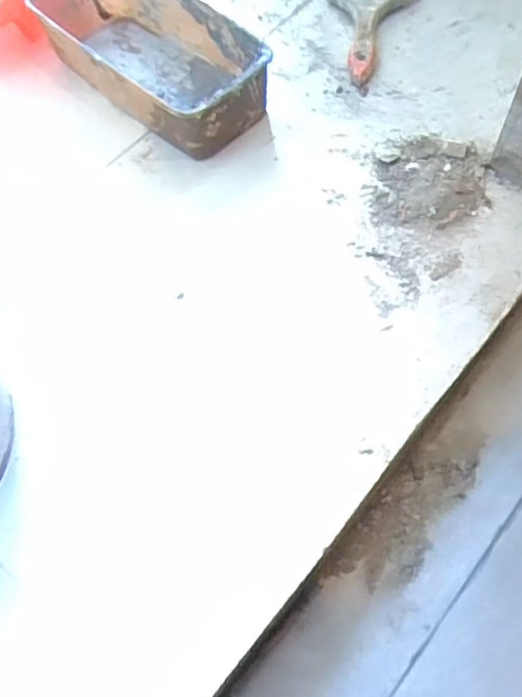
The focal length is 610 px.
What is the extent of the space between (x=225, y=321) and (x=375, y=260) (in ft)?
0.464

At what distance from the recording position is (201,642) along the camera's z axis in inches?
16.46

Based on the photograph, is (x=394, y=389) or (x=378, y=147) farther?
(x=378, y=147)

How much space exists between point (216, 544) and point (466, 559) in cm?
19.4

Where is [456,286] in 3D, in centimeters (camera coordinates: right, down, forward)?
(16.7, -5.3, 51.2)

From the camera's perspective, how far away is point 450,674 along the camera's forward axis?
1.437 ft

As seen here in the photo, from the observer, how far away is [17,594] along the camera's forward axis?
43.7 cm

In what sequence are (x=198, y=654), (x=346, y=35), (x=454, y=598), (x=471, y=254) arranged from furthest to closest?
(x=346, y=35), (x=471, y=254), (x=454, y=598), (x=198, y=654)

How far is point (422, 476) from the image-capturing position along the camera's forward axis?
19.51 inches

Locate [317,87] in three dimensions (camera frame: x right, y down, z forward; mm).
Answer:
(59, -272, 628)

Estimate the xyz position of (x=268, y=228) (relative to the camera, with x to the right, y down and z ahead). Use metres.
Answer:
(0.008, -0.109, 0.552)

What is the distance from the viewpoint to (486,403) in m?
0.516

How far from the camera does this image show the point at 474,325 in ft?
1.619

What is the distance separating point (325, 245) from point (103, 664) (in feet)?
1.190

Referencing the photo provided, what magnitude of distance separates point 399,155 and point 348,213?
0.269ft

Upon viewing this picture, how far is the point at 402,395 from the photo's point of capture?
0.473 m

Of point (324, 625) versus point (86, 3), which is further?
point (86, 3)

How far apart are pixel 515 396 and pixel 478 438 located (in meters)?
0.052

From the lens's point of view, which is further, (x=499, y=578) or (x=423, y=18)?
(x=423, y=18)

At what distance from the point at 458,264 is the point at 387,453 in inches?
7.19

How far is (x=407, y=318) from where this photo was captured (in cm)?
50.0

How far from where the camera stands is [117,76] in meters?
0.576

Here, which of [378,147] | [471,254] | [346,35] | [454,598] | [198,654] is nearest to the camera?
[198,654]
